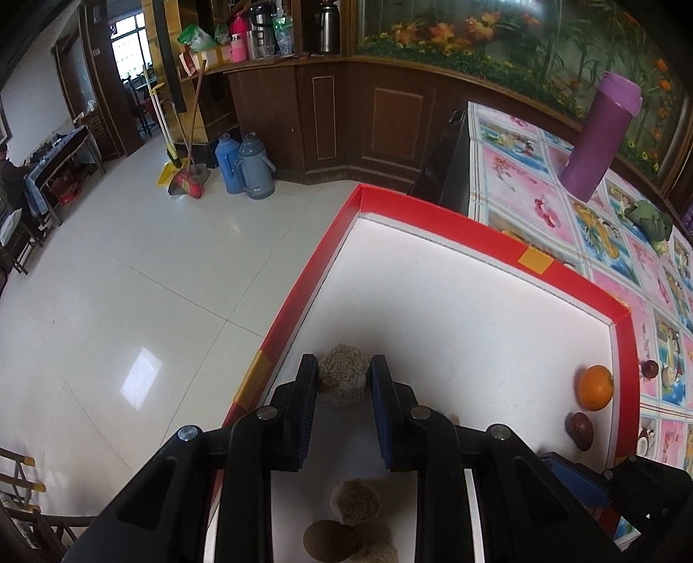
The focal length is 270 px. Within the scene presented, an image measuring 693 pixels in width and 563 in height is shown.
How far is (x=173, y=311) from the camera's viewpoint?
3.409 ft

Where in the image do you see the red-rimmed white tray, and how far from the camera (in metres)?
[469,278], 0.165 metres

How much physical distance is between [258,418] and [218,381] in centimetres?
96.8

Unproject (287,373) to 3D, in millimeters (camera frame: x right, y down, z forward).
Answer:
(-28, 40, 128)

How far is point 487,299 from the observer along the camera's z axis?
158 mm

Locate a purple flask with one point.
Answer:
(600, 137)

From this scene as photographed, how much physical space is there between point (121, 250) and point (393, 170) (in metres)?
1.75

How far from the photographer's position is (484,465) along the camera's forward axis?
0.06m

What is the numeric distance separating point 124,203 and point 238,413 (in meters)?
2.38

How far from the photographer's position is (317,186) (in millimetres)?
1471

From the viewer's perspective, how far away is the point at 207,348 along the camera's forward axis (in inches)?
37.51

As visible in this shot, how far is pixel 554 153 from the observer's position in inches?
12.60

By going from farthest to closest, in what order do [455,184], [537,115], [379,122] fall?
[379,122], [537,115], [455,184]

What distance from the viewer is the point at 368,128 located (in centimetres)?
118.0

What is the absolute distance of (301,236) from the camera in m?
1.26

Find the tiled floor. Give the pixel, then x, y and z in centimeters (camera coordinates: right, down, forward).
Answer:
(130, 260), at (-126.7, -19.6, 120.8)

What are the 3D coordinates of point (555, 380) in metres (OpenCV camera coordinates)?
(0.140, 0.057, 0.129)

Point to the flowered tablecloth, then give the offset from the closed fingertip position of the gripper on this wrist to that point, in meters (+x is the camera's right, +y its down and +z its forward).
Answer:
[520,182], offset (0.218, -0.172, 0.126)

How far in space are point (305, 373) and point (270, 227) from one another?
4.265 feet

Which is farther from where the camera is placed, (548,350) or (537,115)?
(537,115)

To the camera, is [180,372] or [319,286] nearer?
[319,286]
